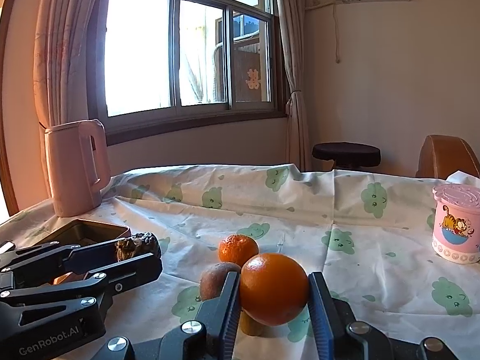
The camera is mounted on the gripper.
Q1. Horizontally in the photo, is the path from the pink jug at pixel column 78, row 168 to the pink cup at pixel column 465, row 216 to the right or to the left?
A1. Right

Q2. In the wrist camera image, does the pink cup at pixel column 465, row 216 need to be moved right or left to be at the large orange at pixel column 273, row 281?
A2. Left

Q3. right or left: where does the brownish round fruit at pixel column 211, row 283 have to go to get to the pink cup at pixel column 465, row 216?
A3. Right

Q4. hey, quick one: if someone slid the brownish round fruit at pixel column 211, row 283 over to the large orange at pixel column 273, row 281, would it be getting closer to the camera or farther from it?
A4. Closer

Q5. Measured from the pink jug at pixel column 78, row 168, is the brownish round fruit at pixel column 211, row 283 up or down in the camera frame?
A5. Down

Q6. Would the large orange at pixel column 273, row 281 turn out too wide for fingers spreading to 1.5 cm? Yes or no?
A6. Yes

Q7. Would you say the large orange at pixel column 273, row 281 is farther from the viewer than the pink cup at pixel column 465, row 216, or closer to the viewer?
A7. Closer

